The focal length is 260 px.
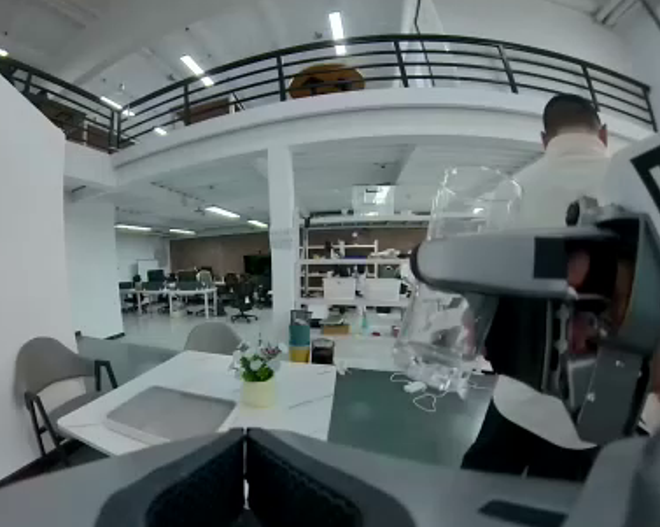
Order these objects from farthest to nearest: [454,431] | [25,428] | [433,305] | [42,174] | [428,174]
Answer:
[428,174]
[454,431]
[42,174]
[25,428]
[433,305]

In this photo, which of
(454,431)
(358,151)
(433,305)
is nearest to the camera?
(433,305)

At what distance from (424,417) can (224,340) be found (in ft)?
5.47

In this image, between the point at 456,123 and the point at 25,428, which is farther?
the point at 456,123

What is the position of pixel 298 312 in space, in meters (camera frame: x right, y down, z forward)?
(-0.304, 0.492, 2.654)

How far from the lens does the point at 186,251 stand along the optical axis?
5.96 metres

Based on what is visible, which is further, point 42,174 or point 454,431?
point 454,431

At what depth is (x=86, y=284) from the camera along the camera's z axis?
3.32 m

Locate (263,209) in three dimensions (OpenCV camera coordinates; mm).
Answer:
(-1469, -1273, 5966)

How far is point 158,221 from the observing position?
5.36 m

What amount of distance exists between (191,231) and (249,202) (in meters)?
1.65

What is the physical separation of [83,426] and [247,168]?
390.2 cm

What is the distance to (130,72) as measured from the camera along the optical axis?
435.8cm

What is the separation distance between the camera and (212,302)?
6.25 m

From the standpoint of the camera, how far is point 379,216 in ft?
8.92

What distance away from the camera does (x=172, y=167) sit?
277.1 centimetres

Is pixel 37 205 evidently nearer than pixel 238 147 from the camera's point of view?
Yes

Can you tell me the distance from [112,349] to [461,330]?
427.7 centimetres

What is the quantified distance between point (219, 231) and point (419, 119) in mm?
4872

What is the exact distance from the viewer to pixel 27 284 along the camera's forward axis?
75.6 cm

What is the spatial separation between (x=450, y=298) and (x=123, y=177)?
158.89 inches

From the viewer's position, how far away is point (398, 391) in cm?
238.7

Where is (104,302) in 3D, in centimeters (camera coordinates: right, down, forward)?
(-409.8, 64.1, 366.9)
